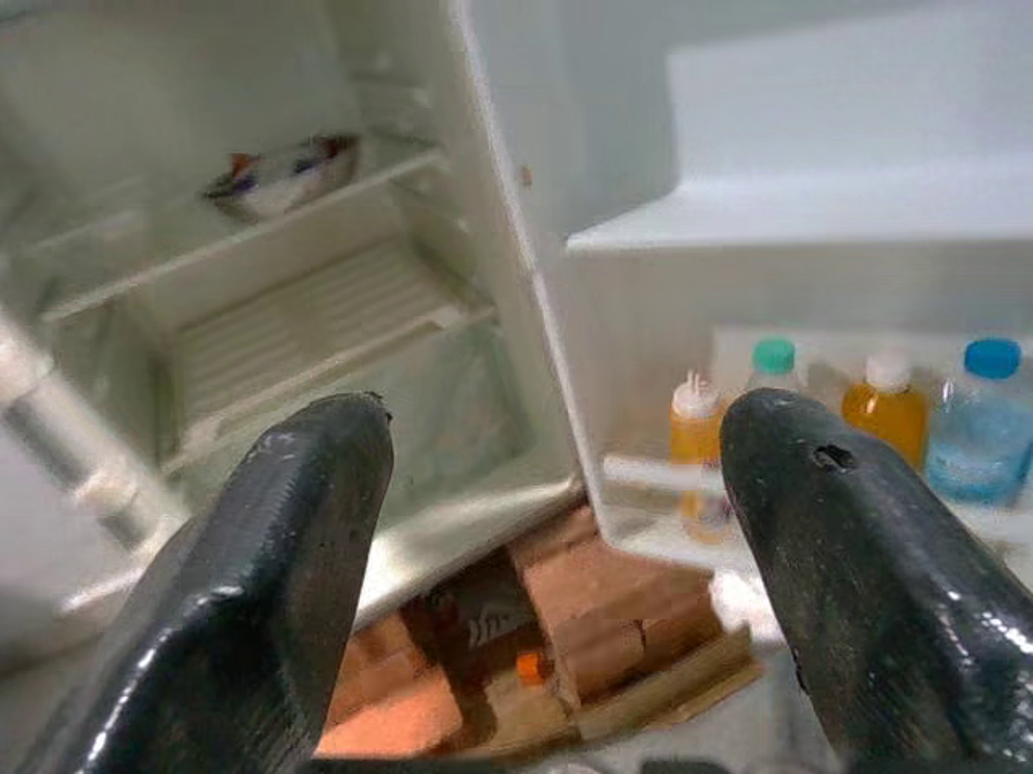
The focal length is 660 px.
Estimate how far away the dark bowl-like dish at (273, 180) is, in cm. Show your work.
True span ≈ 13.7 cm
Edges: (204, 197), (358, 161)
Span in pixels = sqrt((358 - 204)^2 + (197 - 161)^2) = 158 px
Distance = focal length * true span / span in pixels = 660 * 13.7 / 158 = 57.2 cm
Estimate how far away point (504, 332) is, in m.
0.750
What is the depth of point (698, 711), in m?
0.794
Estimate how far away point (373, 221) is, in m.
0.875
